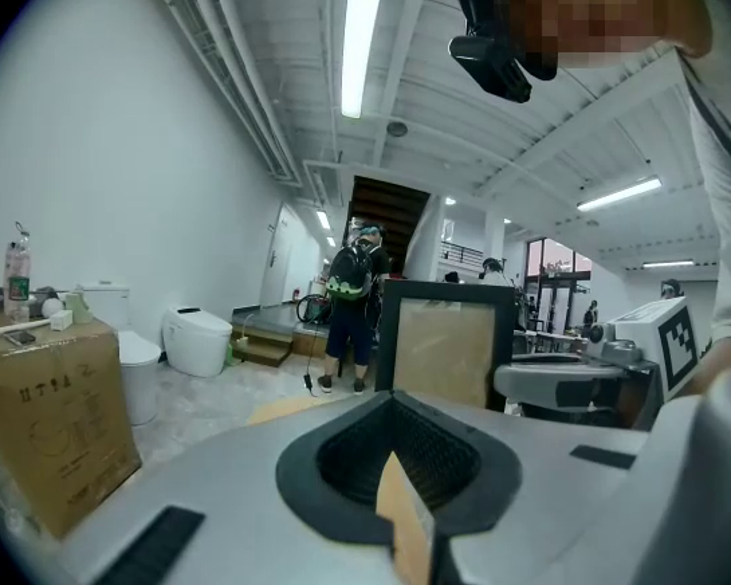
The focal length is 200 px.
Depth of the surface at (490, 219) from the viewer?
That's 2.70 metres.
Would the surface at (437, 376) be more than 0.09 metres from the camera in this shot? Answer yes or no.
Yes.
Of the surface at (250, 242) and the surface at (266, 152), which is a longer way from the camera?
Farther: the surface at (250, 242)
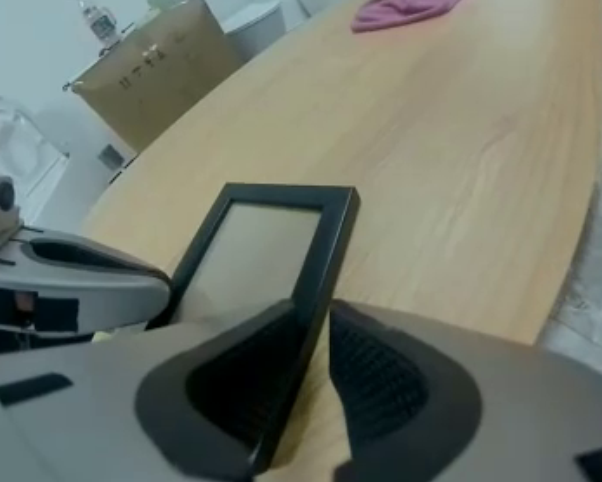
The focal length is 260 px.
Depth of the surface at (448, 290) from the viewer?
That's 0.11 metres.
Would the surface at (222, 40) be more than 1.1 metres from the camera in this shot? Answer yes or no.
No.
Of the surface at (196, 117) and the surface at (281, 234), which is a longer way from the camera?
Farther: the surface at (196, 117)
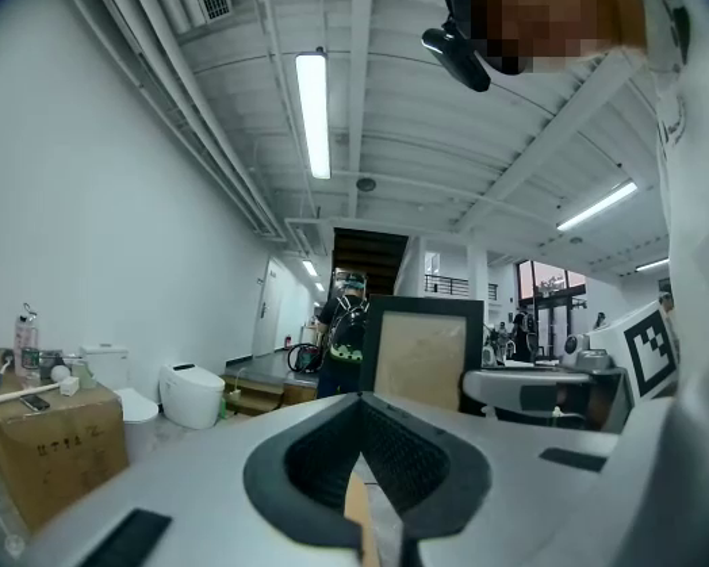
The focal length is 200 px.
Depth of the surface at (184, 161) from the viewer?
That's 1.41 metres.
Would the surface at (272, 129) be more than 2.7 metres from the camera in this shot? Answer yes or no.
No.
Of the surface at (286, 314) and the surface at (514, 248), which is a longer way from the camera?
Farther: the surface at (286, 314)
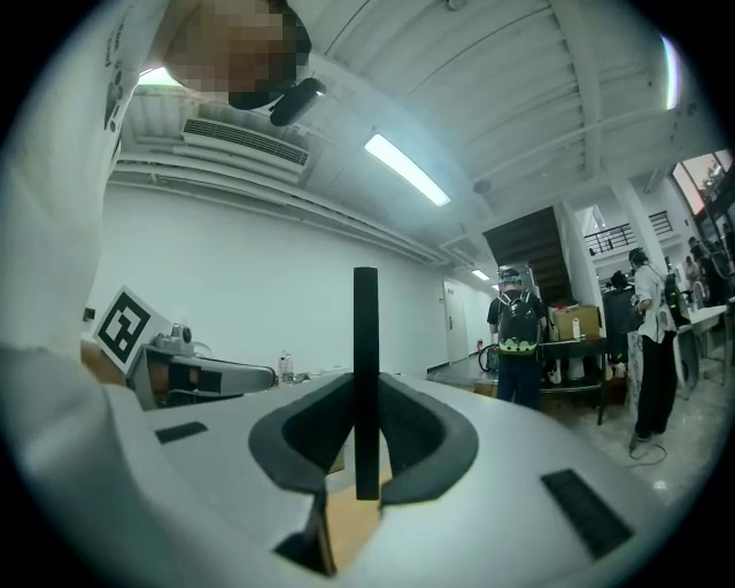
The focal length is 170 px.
Depth of the surface at (515, 276) from the viewer?
That's 1.30 metres.
Would the surface at (324, 262) be more than 3.9 metres from the camera in this shot? Answer yes or no.
No.
Of the surface at (217, 318) and the surface at (387, 342), which is a longer way from the camera?
Farther: the surface at (387, 342)
